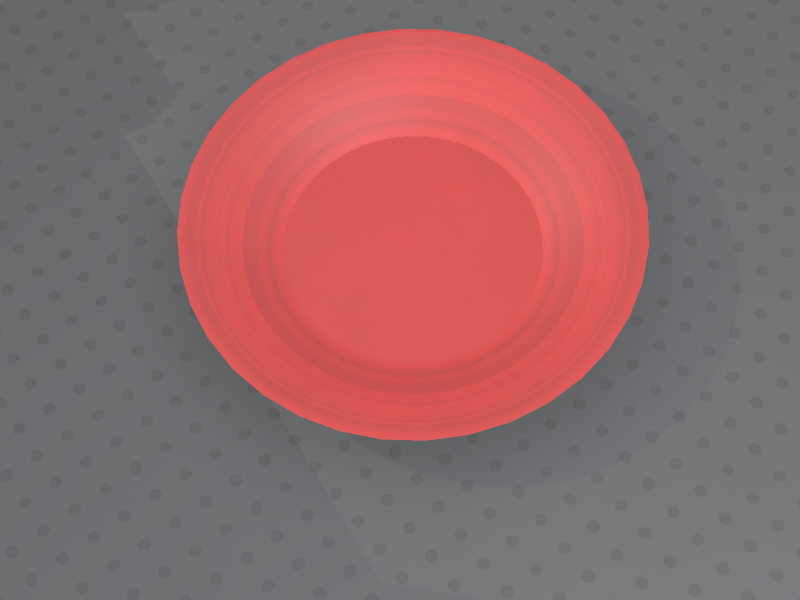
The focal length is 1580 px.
What is the direct line distance between the plate located at column 413, row 234 and the spot at column 658, row 504 (mm)? 142
How far off is the spot at column 329, row 421 from the spot at column 206, row 203 (mm)? 105
Estimate the distance from the camera to the plate located at column 413, row 234. Give it in mm. 619
In this photo, does the spot at column 459, row 185 lie less than 1000 mm from the point the shot was taken from? True or false? True.
how far apart the spot at column 115, row 124 and the spot at column 425, row 414
Give it in mm. 188
How far is the spot at column 115, row 124 from me, looking through this camera (mm)? 650
